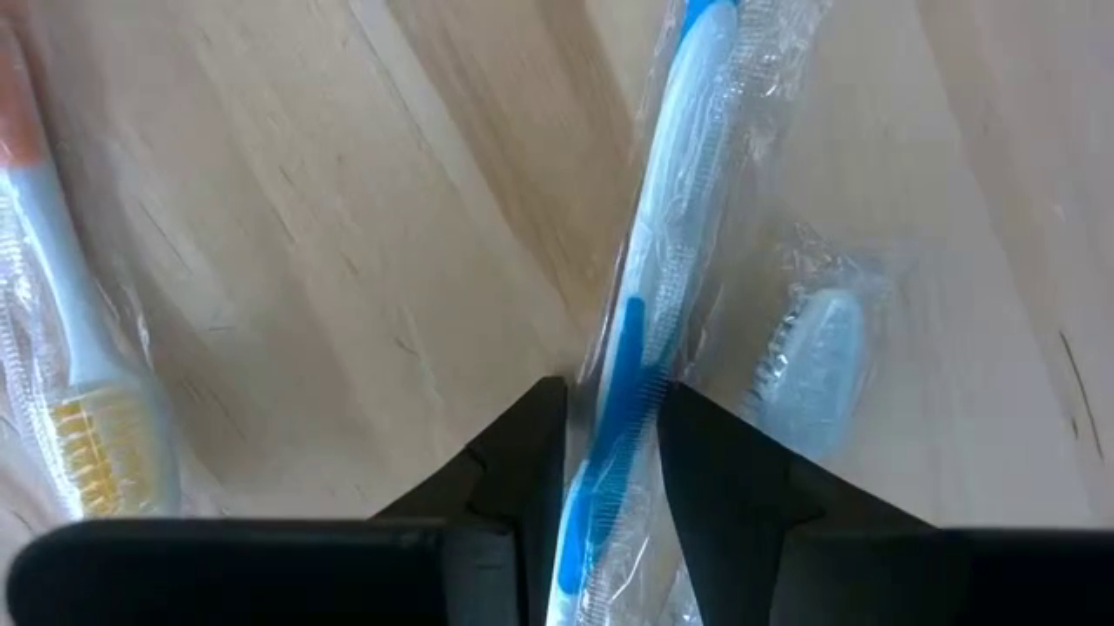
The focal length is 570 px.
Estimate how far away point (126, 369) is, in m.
0.093
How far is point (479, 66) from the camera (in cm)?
9.2
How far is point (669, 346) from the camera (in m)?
0.100
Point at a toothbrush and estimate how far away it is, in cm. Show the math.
Location: (674, 216)
Endpoints: (616, 305), (682, 321)
Size in pixels = sqrt((682 - 616)**2 + (321 - 305)**2) = 68 px
True size ~ 1.2 cm
Distance = focal length * true size / size in pixels = 570 * 1.2 / 68 = 10.1 cm
